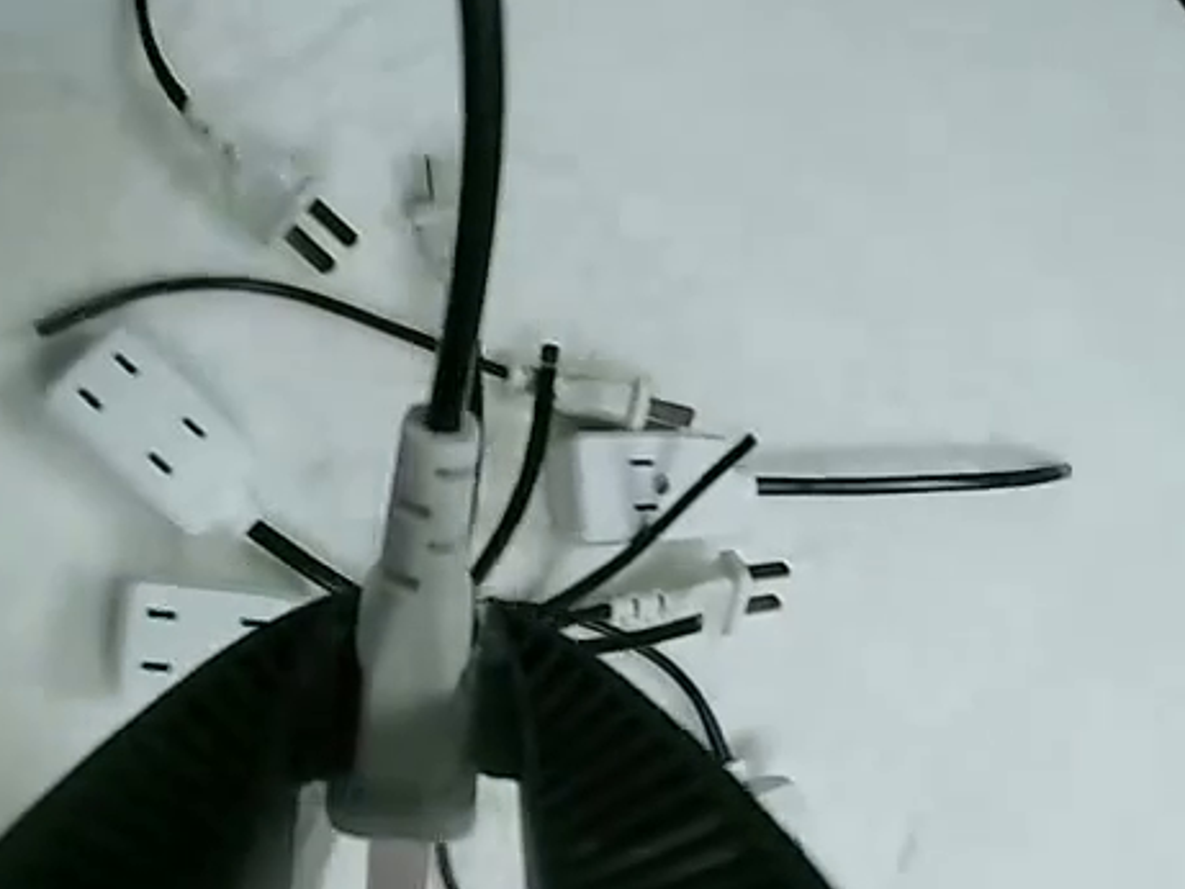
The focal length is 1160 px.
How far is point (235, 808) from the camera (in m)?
0.098
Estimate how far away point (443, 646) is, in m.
0.124
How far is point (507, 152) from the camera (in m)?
0.339
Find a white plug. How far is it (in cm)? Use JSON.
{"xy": [122, 399], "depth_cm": 28.8}
